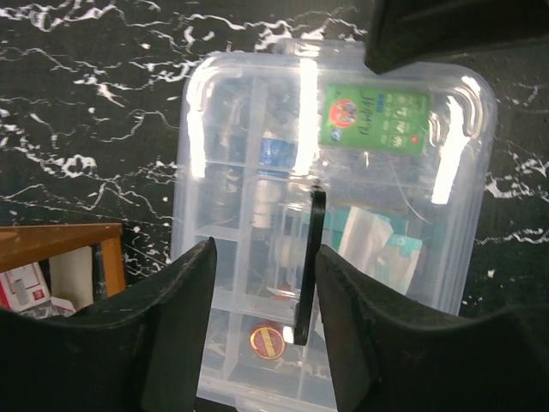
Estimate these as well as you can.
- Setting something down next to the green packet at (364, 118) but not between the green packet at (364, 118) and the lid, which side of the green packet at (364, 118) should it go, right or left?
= right
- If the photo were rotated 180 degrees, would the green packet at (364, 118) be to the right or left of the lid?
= left
